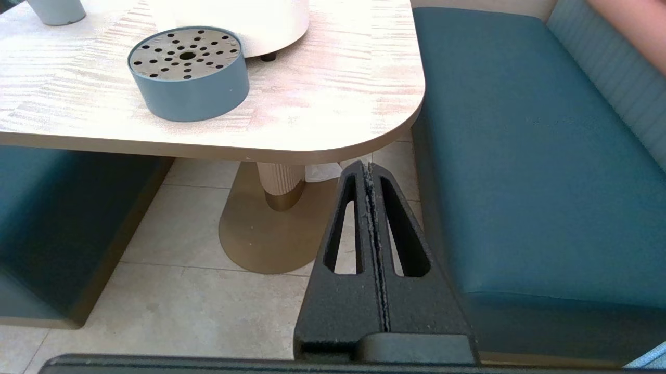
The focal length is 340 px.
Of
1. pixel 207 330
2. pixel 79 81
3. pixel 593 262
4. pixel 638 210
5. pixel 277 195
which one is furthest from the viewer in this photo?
pixel 277 195

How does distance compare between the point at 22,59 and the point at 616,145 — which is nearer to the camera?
the point at 22,59

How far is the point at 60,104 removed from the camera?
1.258 ft

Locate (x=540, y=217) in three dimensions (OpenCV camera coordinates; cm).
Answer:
(41.9, 6.0, 66.9)

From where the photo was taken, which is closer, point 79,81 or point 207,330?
point 79,81

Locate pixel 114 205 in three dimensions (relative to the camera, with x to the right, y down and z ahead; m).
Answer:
(-0.647, 0.053, 0.990)

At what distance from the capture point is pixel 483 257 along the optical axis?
2.033 feet

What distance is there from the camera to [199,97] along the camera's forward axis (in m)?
0.35

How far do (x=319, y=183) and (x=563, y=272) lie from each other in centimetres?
84.9

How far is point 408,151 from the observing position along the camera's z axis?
4.630ft

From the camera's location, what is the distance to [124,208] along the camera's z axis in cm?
104.1

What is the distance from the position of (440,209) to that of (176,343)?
78.9 cm

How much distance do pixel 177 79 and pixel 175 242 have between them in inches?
36.02

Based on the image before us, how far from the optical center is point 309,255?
3.584ft

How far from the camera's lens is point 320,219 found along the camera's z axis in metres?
1.18

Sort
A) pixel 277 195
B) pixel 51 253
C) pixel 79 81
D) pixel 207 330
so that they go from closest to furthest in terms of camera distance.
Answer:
pixel 79 81
pixel 51 253
pixel 207 330
pixel 277 195

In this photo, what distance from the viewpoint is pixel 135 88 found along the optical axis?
16.02 inches

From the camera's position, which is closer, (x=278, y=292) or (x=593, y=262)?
(x=593, y=262)

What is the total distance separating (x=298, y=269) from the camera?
41.95 inches

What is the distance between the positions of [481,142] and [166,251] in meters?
1.00

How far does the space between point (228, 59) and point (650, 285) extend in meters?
0.77

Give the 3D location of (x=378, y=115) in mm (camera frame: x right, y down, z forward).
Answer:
(51, -81, 377)

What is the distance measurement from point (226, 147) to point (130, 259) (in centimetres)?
94.9
